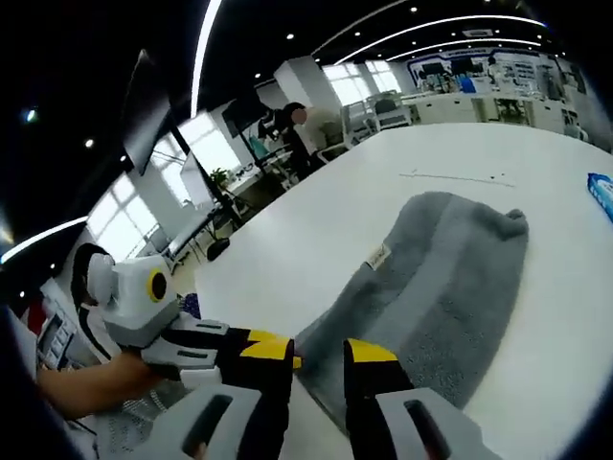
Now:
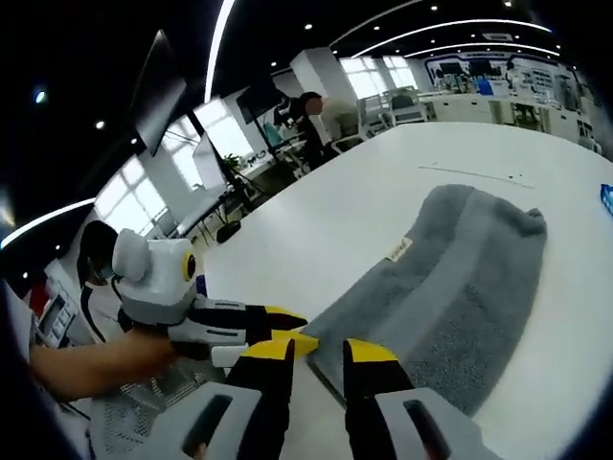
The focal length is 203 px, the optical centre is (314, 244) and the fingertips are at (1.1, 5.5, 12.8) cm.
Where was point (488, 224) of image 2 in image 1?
[465, 232]
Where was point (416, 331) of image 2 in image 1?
[392, 343]
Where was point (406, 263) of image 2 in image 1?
[384, 274]
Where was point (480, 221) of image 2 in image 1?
[457, 229]
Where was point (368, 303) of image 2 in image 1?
[347, 316]
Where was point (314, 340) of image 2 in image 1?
[297, 359]
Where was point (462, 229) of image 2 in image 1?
[438, 239]
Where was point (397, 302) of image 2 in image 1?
[375, 316]
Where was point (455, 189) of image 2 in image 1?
[433, 196]
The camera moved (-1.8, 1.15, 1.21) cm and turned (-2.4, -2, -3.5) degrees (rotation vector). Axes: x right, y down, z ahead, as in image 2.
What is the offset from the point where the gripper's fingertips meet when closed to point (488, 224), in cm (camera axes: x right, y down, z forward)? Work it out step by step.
Match in image 1: (465, 232)
Lens distortion: too large to triangulate
Depth ~ 17.5 cm
Right of the camera ~ 20.6 cm
Down from the camera ~ -2.4 cm
Offset = (right, down, depth) - fingertips = (20.6, -2.4, 17.5) - (1.1, 5.5, 12.8) = (19.5, -7.9, 4.7) cm
Between the fingers? no
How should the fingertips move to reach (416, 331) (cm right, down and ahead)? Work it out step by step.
Match in image 1: (392, 343)
Lens distortion: too large to triangulate
Depth ~ 15.8 cm
Right of the camera ~ 9.3 cm
Down from the camera ~ 8.0 cm
Offset = (right, down, depth) - fingertips = (9.3, 8.0, 15.8) - (1.1, 5.5, 12.8) = (8.2, 2.5, 3.0) cm
Between the fingers? no
